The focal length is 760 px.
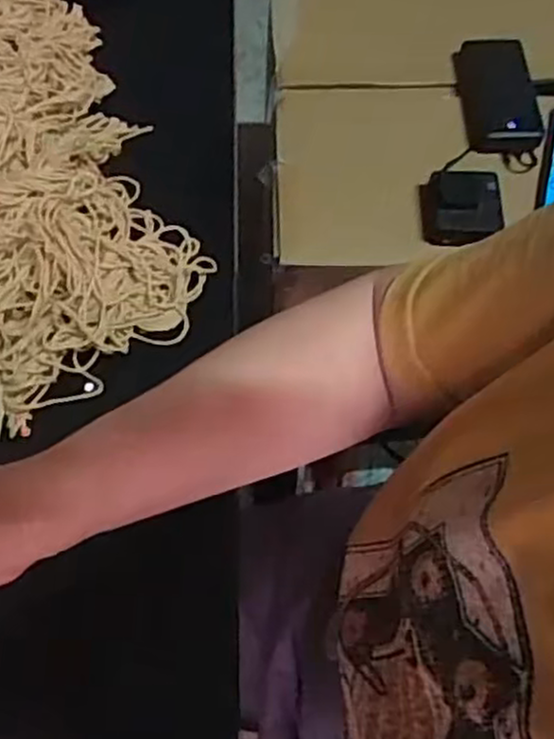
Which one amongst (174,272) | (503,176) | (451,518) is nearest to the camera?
(451,518)

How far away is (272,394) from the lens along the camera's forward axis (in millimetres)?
346

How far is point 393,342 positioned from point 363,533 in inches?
4.07

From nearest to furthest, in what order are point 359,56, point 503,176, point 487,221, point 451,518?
point 451,518
point 487,221
point 503,176
point 359,56

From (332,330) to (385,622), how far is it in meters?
0.14

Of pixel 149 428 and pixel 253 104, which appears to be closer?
pixel 149 428

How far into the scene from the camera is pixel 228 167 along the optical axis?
571 millimetres

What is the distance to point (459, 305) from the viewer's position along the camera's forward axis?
1.081 ft

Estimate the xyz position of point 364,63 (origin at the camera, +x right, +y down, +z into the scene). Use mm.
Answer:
(149, -523, 1290)

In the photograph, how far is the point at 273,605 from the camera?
562 mm

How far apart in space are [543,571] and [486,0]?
47.78 inches

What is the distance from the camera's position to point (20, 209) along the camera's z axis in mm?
416

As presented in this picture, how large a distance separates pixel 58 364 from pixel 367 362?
17.2 cm

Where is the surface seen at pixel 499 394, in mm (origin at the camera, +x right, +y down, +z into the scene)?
(88, 10, 307)

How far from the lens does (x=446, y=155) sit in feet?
2.91

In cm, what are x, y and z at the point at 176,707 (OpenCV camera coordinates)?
(-6.8, 22.8, 51.4)

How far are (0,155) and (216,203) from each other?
0.594 ft

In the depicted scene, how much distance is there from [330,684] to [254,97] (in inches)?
57.03

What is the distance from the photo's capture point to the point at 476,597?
274 millimetres

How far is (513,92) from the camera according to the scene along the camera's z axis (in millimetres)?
935

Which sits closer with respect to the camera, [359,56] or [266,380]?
[266,380]

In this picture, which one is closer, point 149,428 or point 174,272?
point 149,428

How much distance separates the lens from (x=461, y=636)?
274 millimetres
